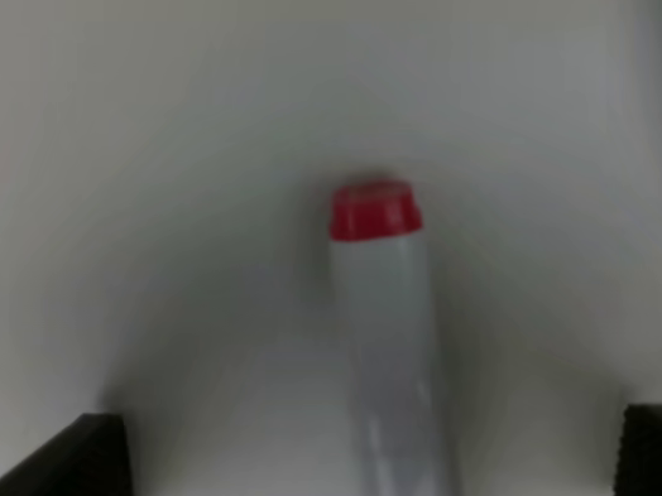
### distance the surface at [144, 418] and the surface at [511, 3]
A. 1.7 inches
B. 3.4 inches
B. 3.4 inches

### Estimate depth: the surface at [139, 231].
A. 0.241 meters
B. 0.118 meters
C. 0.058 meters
B. 0.118 meters

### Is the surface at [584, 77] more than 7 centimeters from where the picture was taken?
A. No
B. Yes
B. Yes

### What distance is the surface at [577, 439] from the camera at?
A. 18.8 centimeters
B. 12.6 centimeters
B. 12.6 centimeters

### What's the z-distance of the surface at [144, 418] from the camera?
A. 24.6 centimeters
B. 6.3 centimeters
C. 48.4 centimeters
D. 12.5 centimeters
D. 12.5 centimeters

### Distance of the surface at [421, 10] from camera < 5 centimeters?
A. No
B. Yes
A. No

